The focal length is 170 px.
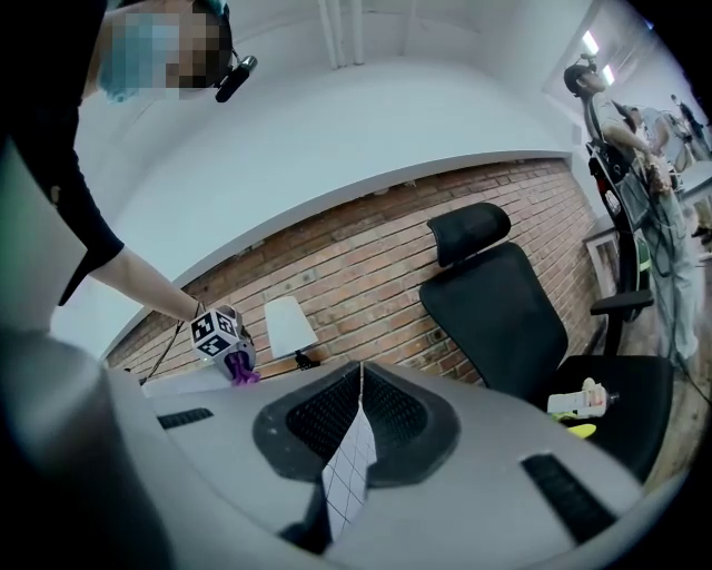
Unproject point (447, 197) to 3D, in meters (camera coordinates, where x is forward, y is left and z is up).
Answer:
(0.705, -0.413, 0.395)

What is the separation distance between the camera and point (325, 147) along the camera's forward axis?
2.006 feet

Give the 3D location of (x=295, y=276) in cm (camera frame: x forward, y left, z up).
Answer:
(66.6, 27.0, 1.6)

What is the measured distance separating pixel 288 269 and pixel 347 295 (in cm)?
27.3

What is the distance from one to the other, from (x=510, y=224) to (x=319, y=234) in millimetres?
756

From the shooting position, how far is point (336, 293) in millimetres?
648

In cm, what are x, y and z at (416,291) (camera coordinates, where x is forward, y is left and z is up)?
(63.7, -21.7, -4.1)

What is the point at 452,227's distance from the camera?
482 millimetres

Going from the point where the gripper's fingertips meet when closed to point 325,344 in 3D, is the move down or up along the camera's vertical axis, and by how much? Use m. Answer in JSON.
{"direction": "down", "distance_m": 0.193}

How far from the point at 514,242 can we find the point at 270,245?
1166mm

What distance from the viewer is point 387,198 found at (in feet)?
2.33

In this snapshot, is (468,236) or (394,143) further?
(394,143)

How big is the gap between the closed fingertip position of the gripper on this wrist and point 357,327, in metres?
0.53

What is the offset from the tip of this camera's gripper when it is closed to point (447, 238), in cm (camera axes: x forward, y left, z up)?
(37.1, -27.4, 18.1)

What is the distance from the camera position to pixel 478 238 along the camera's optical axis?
1.611 ft

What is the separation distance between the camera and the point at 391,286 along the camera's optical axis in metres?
0.65

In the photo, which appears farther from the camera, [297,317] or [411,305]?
[411,305]

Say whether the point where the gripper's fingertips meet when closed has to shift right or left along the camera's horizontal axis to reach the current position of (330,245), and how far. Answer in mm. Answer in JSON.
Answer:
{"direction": "left", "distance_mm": 117}

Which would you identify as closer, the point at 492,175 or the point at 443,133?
the point at 443,133

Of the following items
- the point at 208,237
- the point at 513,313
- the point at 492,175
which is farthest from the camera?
the point at 492,175

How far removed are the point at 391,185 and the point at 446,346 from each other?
2.306ft

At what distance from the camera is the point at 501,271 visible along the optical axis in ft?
1.70

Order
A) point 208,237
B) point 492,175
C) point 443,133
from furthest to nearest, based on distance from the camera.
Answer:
point 492,175 > point 443,133 > point 208,237

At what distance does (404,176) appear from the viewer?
2.076 ft

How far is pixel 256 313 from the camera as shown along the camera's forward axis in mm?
646

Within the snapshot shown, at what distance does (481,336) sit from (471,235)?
32.4 centimetres

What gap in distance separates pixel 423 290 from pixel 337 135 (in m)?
0.77
